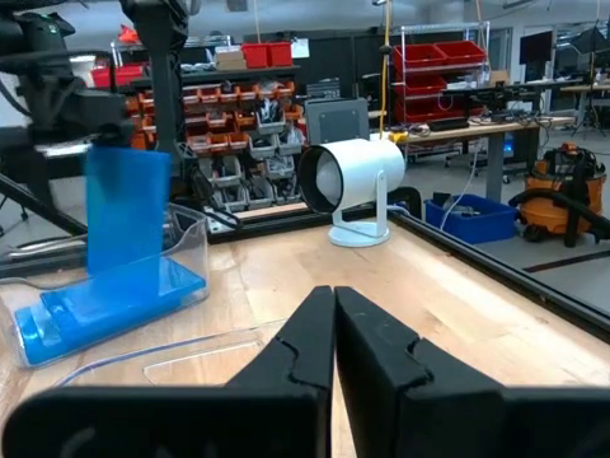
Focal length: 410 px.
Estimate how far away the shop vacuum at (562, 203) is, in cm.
249.8
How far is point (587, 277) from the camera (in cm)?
210.5
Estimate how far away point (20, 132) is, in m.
0.41
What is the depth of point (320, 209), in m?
0.65
